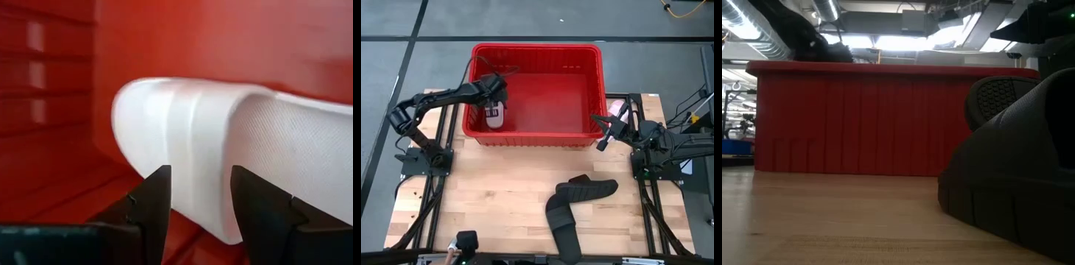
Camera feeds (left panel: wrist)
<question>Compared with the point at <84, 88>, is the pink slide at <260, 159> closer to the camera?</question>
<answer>yep</answer>
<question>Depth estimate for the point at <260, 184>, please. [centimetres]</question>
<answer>Seen from the camera, the point at <260, 184> lies at a depth of 8.2 centimetres.</answer>
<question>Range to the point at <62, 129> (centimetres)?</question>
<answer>Measured from the camera, the point at <62, 129> is 25.2 centimetres away.</answer>
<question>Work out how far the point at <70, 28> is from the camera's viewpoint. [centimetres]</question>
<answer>The point at <70, 28> lies at roughly 23.8 centimetres from the camera.</answer>
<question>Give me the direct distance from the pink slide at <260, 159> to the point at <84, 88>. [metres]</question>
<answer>The distance from the pink slide at <260, 159> to the point at <84, 88> is 0.198 metres.</answer>
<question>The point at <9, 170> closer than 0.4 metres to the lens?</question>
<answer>yep</answer>
